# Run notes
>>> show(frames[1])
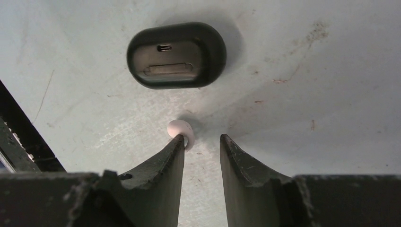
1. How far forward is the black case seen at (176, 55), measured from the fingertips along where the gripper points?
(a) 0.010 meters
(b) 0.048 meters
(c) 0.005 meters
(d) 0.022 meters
d
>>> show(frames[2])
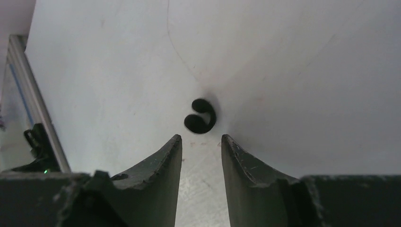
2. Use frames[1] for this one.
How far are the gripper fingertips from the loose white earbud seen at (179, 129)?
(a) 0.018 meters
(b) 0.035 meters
a
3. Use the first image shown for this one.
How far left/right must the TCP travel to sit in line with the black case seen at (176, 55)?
0.014 meters left
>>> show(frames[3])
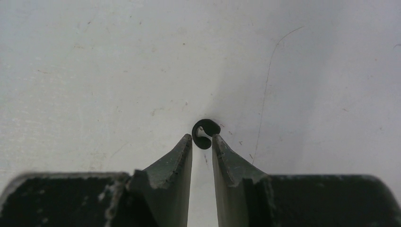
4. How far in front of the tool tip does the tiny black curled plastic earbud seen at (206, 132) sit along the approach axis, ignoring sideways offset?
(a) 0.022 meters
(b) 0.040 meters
a
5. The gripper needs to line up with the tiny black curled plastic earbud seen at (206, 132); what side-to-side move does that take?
0.005 meters right
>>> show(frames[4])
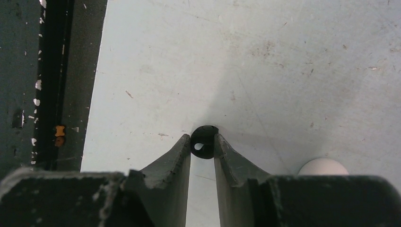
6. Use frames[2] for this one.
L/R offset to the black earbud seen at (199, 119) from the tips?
0.001 meters left
